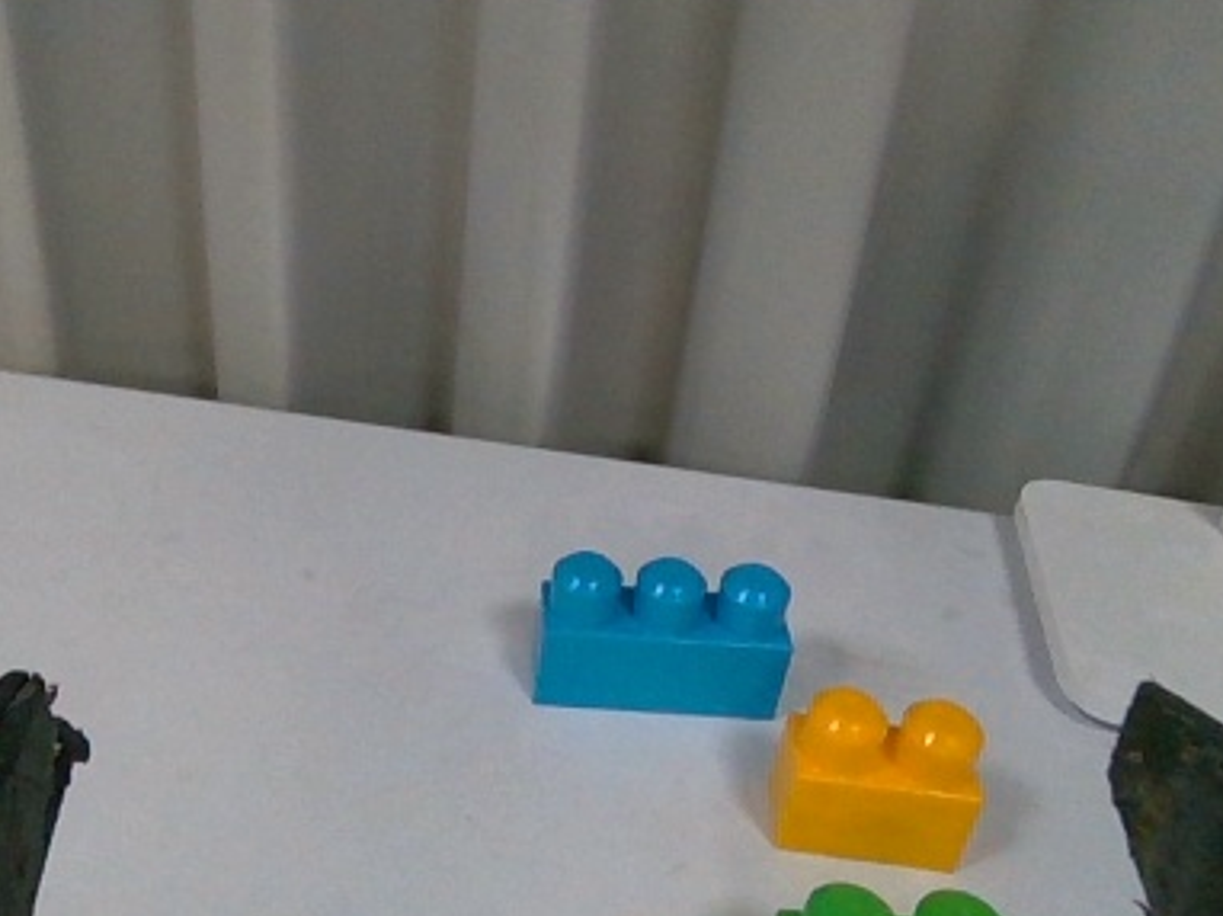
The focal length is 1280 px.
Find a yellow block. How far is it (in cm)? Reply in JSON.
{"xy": [885, 792], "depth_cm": 43.1}
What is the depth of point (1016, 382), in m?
0.666
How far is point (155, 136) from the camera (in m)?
0.681
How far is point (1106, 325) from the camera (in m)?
0.636
